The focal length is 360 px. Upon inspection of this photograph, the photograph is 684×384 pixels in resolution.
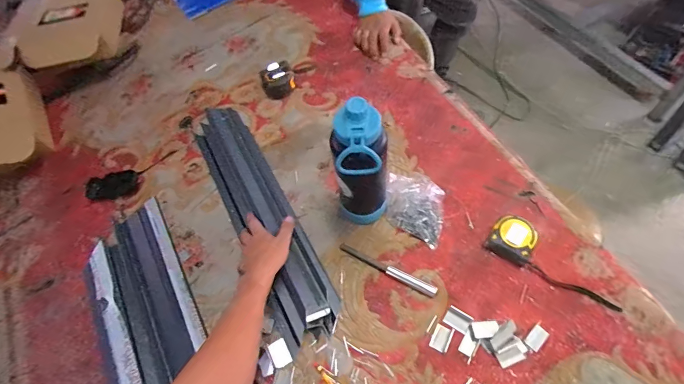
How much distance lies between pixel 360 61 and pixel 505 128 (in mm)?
1146

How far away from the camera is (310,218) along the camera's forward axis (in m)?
0.75

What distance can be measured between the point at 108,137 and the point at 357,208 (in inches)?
26.96

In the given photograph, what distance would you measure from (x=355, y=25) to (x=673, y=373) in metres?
0.98

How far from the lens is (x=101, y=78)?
0.97 metres

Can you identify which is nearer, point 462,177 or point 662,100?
point 462,177

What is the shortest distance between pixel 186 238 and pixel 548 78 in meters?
1.94

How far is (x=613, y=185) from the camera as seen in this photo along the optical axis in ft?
5.37

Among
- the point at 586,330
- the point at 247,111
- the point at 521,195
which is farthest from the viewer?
the point at 247,111

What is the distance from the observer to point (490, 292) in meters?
0.65

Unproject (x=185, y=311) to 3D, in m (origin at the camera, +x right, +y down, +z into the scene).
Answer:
(-0.286, 0.218, 0.665)

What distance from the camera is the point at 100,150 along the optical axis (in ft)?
2.93

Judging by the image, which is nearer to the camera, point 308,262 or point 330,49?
point 308,262

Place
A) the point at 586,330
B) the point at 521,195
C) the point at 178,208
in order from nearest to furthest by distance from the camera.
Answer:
1. the point at 586,330
2. the point at 521,195
3. the point at 178,208

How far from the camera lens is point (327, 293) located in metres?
0.62

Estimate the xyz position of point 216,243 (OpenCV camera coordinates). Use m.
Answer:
(-0.257, 0.106, 0.746)

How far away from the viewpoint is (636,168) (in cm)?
160.3

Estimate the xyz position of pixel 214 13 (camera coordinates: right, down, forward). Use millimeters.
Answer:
(-412, -578, 1175)

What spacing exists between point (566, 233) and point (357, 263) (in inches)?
15.60

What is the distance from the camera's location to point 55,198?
831mm

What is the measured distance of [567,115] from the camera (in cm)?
181.6

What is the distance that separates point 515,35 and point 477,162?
164.8 centimetres

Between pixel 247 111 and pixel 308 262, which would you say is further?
pixel 247 111
